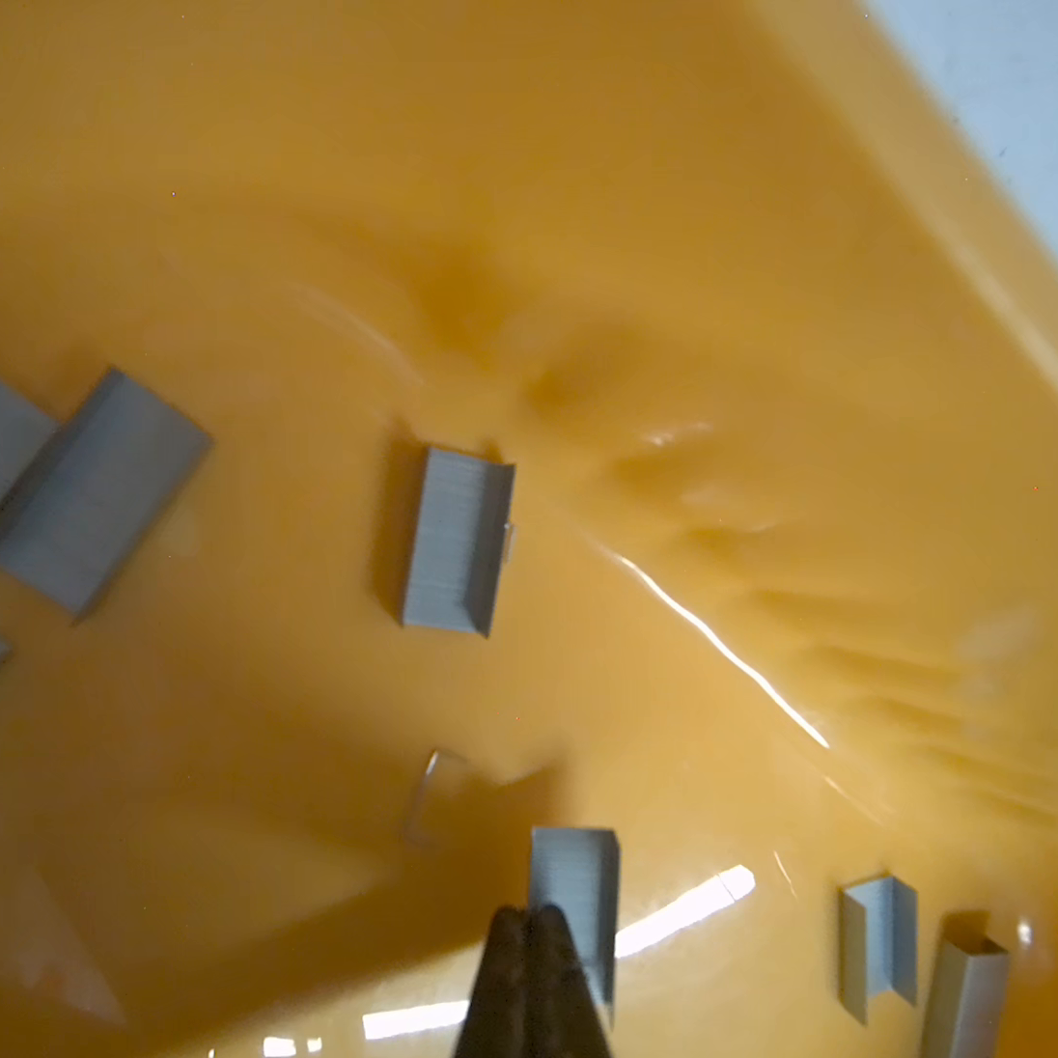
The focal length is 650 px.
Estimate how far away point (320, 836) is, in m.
0.093
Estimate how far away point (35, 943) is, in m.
0.083
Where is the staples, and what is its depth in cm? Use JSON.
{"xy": [458, 542], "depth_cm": 9.3}
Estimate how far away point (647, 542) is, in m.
0.100
